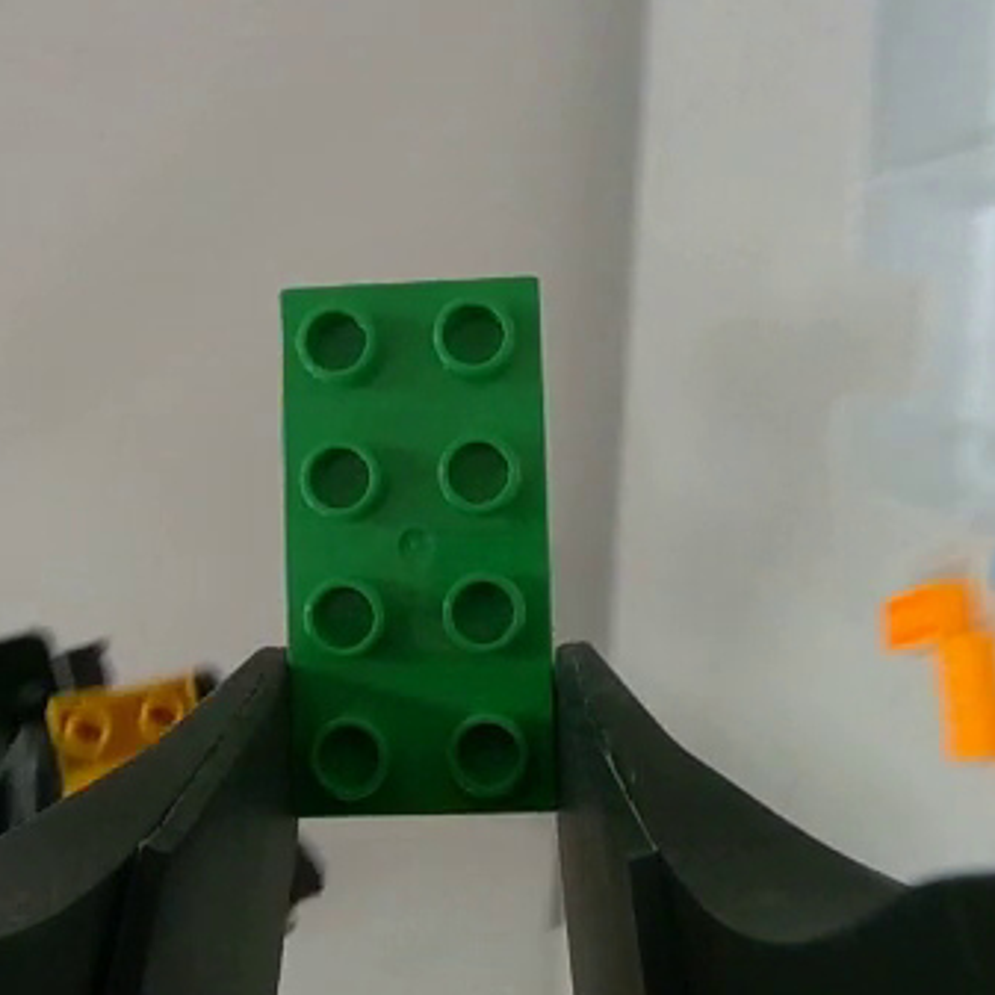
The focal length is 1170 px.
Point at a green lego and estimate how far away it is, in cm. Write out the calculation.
Position in the image: (417, 376)
Edges: (410, 284), (426, 813)
Apparent span = √((426 - 410)² + (813 - 284)²) = 529 px
Physical span ≈ 6.0 cm
Distance = focal length · physical span / apparent span = 1170 · 6.0 / 529 = 13.3 cm
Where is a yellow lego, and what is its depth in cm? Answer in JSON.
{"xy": [101, 730], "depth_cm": 37.6}
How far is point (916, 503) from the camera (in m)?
0.343
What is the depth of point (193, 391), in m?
0.722
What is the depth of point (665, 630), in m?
0.602
